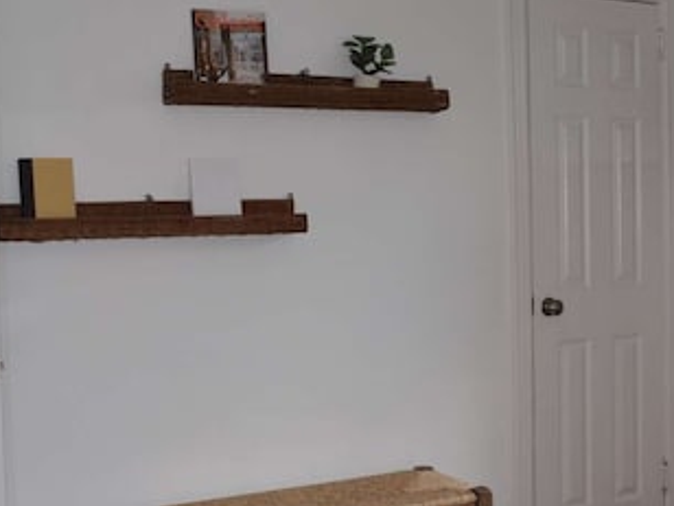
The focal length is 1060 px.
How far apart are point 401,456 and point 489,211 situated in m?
0.96

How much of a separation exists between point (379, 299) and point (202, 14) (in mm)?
1132

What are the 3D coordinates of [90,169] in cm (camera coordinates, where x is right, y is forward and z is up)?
(-75, 325, 25)

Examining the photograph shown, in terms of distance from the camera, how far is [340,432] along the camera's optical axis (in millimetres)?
3655

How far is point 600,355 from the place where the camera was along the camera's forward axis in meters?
4.19

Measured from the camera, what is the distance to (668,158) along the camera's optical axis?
4336 mm

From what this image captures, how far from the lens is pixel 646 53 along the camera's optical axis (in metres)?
4.28

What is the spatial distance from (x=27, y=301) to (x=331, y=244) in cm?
102

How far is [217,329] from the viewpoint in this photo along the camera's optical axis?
3451 millimetres

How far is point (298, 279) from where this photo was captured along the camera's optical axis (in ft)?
11.7

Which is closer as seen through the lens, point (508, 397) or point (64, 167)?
point (64, 167)

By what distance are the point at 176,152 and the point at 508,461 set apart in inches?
67.4

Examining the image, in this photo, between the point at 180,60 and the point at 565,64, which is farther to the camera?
the point at 565,64

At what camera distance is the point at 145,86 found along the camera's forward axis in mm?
3326

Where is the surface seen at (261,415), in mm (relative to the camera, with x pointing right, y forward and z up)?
(-249, 3523, -538)

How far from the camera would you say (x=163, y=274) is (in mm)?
3370

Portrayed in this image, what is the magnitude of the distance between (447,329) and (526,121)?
845 millimetres

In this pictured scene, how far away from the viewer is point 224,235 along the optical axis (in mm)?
3370

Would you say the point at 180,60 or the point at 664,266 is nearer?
the point at 180,60

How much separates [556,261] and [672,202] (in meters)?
0.66

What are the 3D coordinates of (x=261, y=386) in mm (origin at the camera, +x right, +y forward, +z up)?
(-249, 3523, -443)
